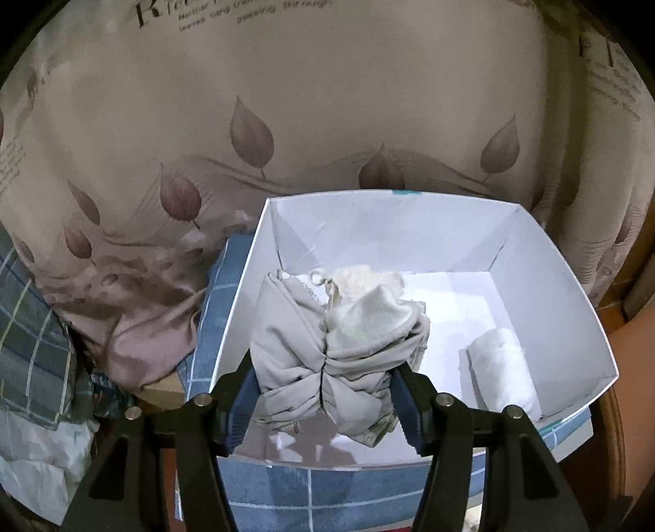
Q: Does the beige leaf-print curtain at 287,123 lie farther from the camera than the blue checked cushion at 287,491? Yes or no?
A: Yes.
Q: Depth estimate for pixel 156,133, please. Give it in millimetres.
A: Its depth is about 212 mm.
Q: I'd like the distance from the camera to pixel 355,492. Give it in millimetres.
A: About 148 mm from the camera.
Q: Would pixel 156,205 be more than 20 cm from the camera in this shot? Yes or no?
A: Yes.
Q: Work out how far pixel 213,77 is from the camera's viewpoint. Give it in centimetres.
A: Around 17.0 cm.
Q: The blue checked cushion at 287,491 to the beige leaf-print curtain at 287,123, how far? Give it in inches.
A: roughly 13.5 in
